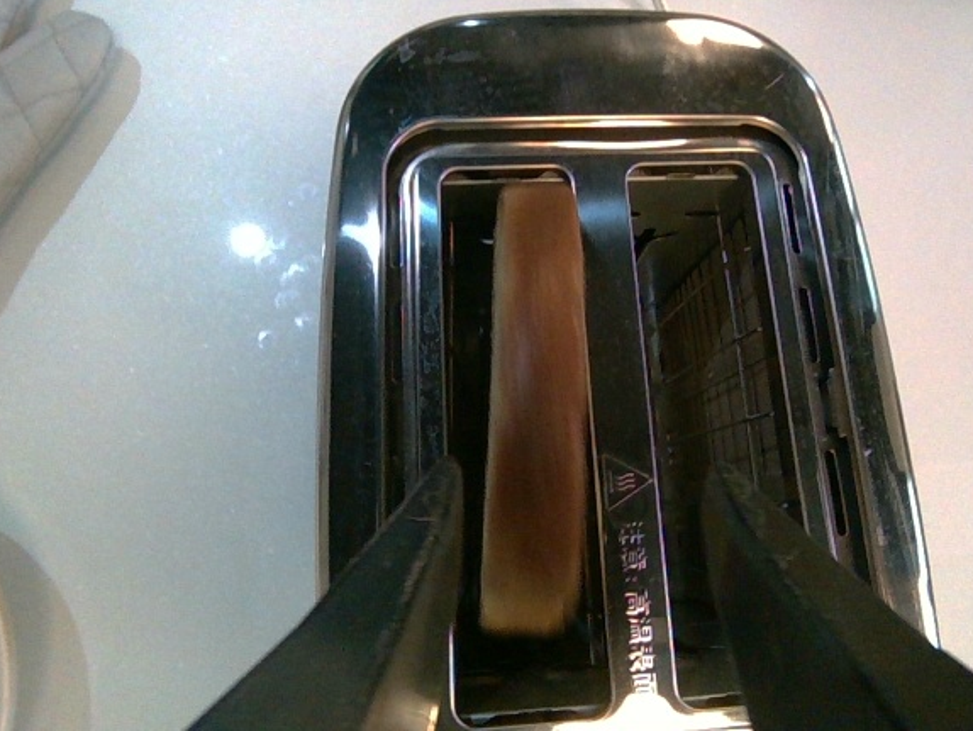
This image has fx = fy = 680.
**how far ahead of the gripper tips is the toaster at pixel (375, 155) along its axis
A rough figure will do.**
about 11 cm

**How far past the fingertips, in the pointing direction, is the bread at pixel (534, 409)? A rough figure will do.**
about 5 cm

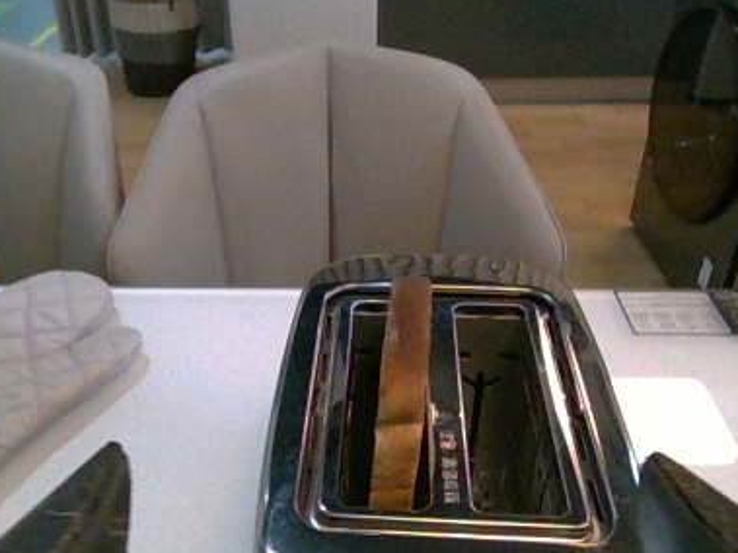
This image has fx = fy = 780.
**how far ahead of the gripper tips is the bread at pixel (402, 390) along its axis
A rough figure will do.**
about 18 cm

